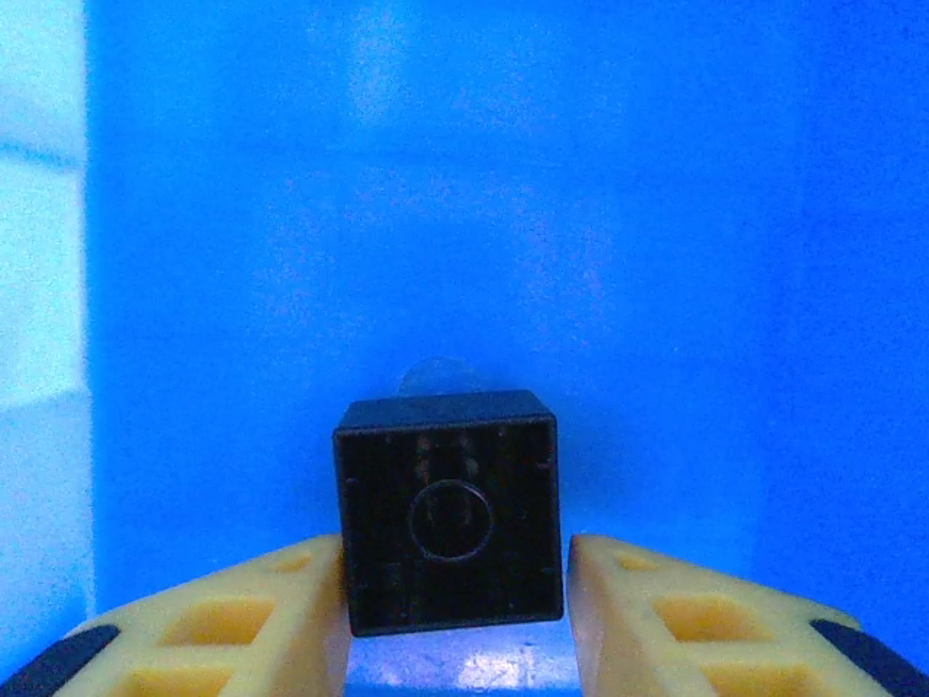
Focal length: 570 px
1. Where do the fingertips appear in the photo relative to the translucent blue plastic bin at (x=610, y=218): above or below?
Below.
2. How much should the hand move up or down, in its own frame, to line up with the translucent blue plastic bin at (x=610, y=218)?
4.9 cm up.
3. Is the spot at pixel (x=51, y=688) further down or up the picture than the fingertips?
Down.
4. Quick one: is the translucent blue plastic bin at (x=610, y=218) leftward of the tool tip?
No.
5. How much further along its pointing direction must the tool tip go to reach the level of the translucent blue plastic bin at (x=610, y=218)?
About 3.3 cm.
